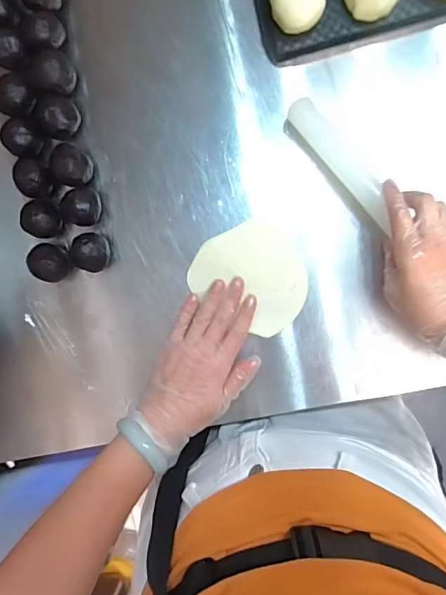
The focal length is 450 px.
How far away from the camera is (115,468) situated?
37.5cm

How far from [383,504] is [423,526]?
0.04 meters

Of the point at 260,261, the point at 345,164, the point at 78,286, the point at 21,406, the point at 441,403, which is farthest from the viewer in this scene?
the point at 78,286

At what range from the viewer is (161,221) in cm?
46.9

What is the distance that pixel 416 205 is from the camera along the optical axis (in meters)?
0.39

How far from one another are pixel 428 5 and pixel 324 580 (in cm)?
50.0

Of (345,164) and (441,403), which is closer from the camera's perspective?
(345,164)

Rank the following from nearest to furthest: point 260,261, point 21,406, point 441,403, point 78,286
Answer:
point 260,261
point 441,403
point 21,406
point 78,286

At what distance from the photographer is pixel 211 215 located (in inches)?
18.19

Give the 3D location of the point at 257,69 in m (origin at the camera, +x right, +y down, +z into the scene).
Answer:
(0.034, -0.225, 0.447)

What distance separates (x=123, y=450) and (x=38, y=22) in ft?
1.33

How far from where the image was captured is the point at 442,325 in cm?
36.6

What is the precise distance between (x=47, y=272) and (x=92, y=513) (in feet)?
0.76

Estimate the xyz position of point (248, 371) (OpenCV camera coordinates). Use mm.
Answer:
(24, 72, 432)

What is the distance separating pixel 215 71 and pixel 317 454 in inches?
15.00

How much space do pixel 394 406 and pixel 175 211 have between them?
1.220 ft

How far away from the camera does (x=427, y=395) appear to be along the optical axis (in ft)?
2.05

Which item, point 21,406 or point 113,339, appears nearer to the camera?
point 21,406

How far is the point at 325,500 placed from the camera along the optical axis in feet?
1.08

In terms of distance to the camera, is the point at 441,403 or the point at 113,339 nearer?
the point at 441,403

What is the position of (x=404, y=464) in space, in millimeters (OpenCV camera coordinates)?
(173, 159, 421)

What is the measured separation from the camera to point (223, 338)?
0.43 m

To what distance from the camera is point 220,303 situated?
1.414 ft
